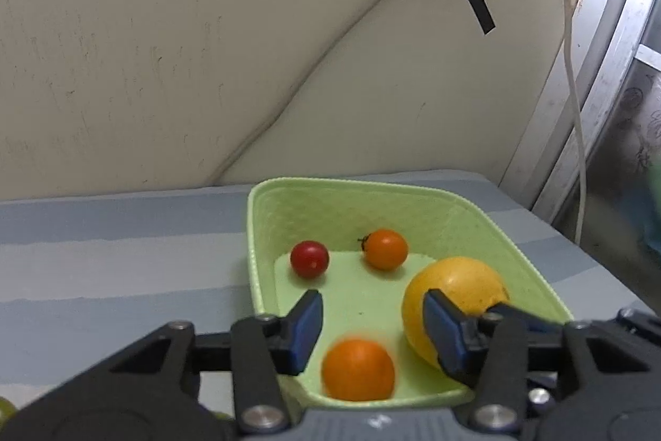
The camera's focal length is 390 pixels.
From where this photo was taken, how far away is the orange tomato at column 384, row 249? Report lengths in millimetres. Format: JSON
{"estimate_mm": 275}
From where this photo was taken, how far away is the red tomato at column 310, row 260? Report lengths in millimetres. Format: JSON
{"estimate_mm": 244}
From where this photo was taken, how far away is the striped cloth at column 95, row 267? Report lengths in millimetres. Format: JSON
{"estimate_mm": 205}
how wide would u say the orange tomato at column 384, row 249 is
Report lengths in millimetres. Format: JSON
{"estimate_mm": 32}
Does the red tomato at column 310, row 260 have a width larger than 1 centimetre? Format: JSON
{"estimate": true}
